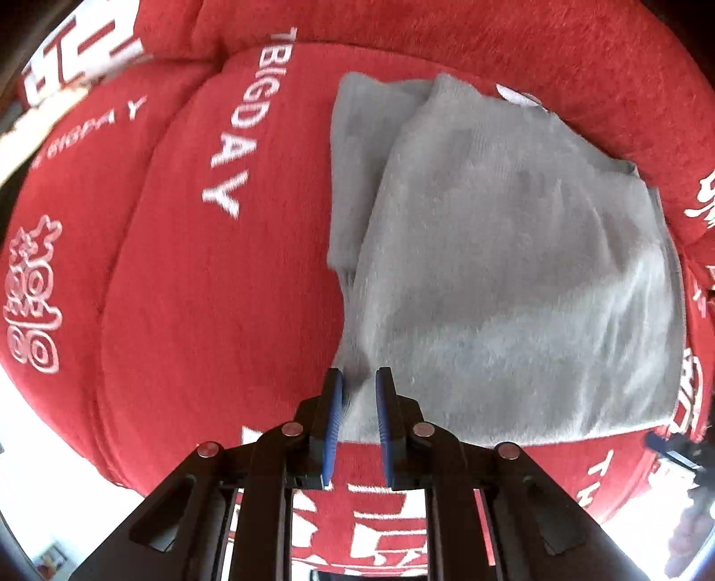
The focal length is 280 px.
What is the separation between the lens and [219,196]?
173mm

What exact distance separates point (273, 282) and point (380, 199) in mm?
83

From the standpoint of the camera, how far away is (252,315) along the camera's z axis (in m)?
0.17

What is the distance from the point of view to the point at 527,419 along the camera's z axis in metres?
0.14

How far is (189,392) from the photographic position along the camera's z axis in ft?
0.53

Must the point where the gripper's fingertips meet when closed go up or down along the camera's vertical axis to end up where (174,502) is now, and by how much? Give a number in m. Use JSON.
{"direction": "down", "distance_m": 0.018}

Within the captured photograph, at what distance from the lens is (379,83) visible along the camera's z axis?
0.17 m

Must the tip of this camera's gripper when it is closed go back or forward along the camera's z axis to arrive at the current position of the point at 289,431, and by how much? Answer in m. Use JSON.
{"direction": "back", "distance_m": 0.054}

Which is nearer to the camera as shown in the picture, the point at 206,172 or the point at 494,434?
the point at 494,434

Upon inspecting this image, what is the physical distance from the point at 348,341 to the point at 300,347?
3.8 cm

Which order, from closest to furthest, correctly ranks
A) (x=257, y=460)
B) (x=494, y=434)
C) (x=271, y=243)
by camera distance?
(x=257, y=460) → (x=494, y=434) → (x=271, y=243)

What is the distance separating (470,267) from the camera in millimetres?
150

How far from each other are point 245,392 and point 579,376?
22.3 cm

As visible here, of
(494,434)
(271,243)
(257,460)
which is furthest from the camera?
(271,243)

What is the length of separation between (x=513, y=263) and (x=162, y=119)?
0.36m

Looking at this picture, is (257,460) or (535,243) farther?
(535,243)

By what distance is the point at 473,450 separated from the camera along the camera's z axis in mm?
70

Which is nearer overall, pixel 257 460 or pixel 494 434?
pixel 257 460

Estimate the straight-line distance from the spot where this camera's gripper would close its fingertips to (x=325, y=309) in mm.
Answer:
50

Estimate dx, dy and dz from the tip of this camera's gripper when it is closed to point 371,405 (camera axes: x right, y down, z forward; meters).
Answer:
(0.008, 0.021, 0.009)

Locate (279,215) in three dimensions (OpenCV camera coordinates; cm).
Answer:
(-5.2, -5.7, 17.2)

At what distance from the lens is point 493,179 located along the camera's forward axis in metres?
0.16

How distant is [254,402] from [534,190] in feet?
0.80

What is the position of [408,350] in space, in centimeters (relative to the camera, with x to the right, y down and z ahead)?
(2.7, 2.6, 14.3)

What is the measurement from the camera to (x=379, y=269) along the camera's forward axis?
144 mm

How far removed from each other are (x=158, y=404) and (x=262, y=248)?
148 mm

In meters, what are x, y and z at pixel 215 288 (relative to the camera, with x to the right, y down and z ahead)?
(-0.096, -0.009, 0.168)
